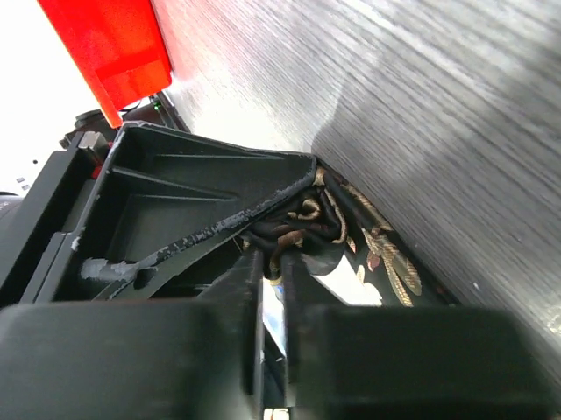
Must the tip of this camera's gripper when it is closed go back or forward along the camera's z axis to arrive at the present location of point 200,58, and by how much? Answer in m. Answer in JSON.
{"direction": "forward", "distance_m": 0.086}

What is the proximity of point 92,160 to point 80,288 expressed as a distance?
0.06 m

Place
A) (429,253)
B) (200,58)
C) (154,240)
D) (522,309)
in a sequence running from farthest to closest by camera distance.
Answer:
1. (200,58)
2. (154,240)
3. (429,253)
4. (522,309)

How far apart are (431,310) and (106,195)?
125 mm

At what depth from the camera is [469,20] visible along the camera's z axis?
64 mm

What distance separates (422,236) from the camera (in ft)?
0.36

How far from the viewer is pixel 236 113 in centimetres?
22.3

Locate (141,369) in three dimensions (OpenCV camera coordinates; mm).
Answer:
(-13, 14, 31)

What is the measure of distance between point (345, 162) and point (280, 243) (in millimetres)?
40

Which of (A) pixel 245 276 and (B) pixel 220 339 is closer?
(B) pixel 220 339

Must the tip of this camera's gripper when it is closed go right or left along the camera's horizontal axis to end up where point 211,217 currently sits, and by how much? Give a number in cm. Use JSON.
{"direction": "left", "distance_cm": 2.5}

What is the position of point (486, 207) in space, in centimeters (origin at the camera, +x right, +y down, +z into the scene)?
(4.9, 0.0, 8.2)

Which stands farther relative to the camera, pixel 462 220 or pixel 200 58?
pixel 200 58

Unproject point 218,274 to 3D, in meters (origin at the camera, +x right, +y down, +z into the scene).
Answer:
(-0.029, 0.029, 0.155)

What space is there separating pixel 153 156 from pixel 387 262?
0.355ft

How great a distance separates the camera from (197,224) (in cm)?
13.4

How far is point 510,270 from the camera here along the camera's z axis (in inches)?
3.33

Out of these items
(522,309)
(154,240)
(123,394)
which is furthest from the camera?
(154,240)

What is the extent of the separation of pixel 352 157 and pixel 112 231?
0.313 feet

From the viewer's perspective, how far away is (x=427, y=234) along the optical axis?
10.8 cm

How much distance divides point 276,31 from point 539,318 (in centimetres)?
12.3

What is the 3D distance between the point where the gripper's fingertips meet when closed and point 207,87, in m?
0.16

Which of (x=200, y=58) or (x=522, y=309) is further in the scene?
(x=200, y=58)

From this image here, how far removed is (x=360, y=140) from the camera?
115mm

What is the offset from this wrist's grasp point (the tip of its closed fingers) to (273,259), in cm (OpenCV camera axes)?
(-0.1, 0.1, -1.7)

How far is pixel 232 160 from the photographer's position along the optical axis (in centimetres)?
15.1

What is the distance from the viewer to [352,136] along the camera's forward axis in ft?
0.39
